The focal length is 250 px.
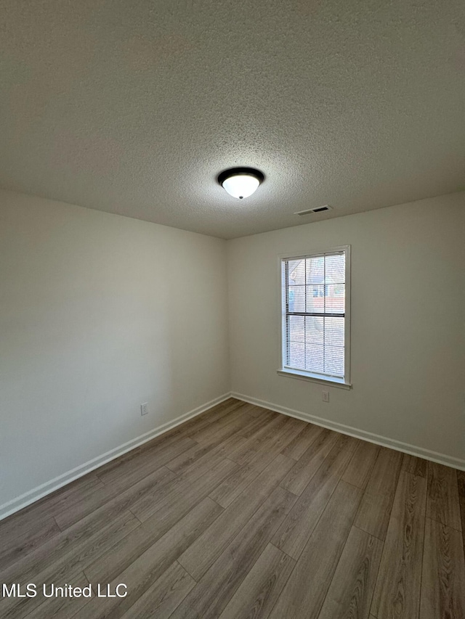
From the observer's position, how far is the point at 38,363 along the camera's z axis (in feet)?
6.79

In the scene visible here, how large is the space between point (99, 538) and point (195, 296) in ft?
8.09

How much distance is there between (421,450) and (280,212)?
2.78m

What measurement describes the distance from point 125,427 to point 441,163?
3.57 m

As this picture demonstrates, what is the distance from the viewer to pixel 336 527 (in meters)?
1.71

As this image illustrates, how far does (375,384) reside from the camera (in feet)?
8.70

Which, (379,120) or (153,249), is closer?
(379,120)

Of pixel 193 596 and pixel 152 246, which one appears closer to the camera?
pixel 193 596

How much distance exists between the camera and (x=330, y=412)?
2969 mm

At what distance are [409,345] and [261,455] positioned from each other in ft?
6.06

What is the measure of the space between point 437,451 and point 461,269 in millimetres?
1721

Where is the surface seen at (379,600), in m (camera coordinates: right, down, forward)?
(0.77, 1.53, 1.29)

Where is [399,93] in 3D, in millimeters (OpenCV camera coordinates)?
(744, -962, 1093)

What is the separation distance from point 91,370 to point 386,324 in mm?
3021

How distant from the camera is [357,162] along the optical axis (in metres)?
1.67

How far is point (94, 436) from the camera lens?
94.1 inches

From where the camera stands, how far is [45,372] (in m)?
2.11

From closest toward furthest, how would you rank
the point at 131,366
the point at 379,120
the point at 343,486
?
the point at 379,120, the point at 343,486, the point at 131,366

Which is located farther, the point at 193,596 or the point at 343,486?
the point at 343,486

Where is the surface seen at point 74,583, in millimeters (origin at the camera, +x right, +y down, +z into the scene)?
(-900, 1560, 1401)

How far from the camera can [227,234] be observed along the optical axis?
3461 millimetres

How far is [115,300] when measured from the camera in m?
2.56

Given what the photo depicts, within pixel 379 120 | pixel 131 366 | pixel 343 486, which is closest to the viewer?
pixel 379 120
